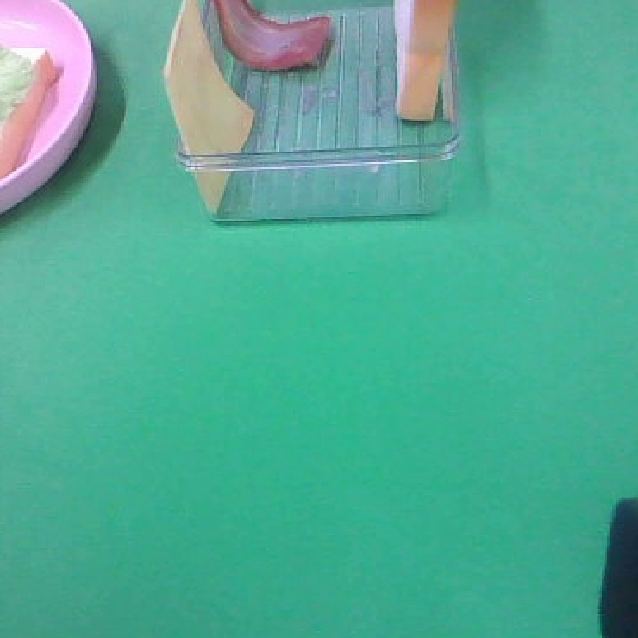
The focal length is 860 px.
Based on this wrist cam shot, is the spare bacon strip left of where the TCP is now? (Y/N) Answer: N
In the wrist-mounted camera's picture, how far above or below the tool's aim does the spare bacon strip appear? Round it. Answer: Relative to where the jaws point in the wrist view, the spare bacon strip is 7 cm up.
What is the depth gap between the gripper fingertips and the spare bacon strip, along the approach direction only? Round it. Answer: The remaining forward travel before the fingers are even with the spare bacon strip is 44 cm.
